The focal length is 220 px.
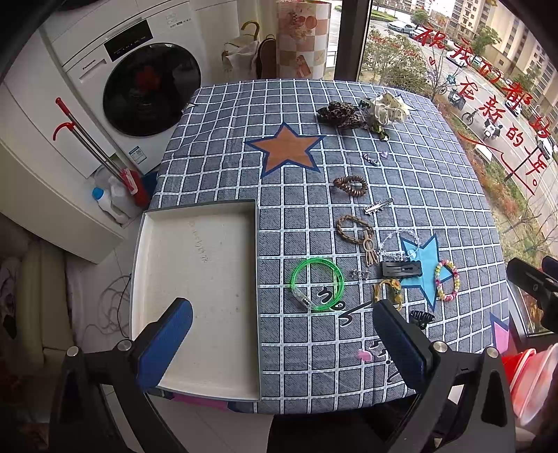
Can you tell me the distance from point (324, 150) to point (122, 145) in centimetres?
103.5

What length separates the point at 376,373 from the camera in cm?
25.2

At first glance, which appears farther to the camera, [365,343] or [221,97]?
[221,97]

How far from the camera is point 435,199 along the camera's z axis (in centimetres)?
35.1

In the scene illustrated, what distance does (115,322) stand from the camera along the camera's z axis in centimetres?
80.3

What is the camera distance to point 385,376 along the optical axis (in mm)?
248

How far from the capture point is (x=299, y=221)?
1.124ft

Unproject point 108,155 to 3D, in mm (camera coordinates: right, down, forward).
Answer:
(-908, -434, 797)

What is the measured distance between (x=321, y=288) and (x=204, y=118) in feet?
1.56

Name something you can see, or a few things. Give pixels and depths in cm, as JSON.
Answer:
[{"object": "white tray", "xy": [195, 265], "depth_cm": 31.9}, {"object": "checked tablecloth", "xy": [401, 174], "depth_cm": 37.0}]

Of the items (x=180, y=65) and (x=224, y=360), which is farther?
(x=180, y=65)

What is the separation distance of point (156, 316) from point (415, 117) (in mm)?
753

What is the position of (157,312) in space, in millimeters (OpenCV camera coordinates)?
(-202, 121, 295)

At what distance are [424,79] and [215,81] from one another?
86.56 inches

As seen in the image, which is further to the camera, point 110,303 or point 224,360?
point 110,303

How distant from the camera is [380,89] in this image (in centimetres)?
49.1

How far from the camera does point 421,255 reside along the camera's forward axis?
1.025 ft

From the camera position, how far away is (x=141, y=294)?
0.30 metres
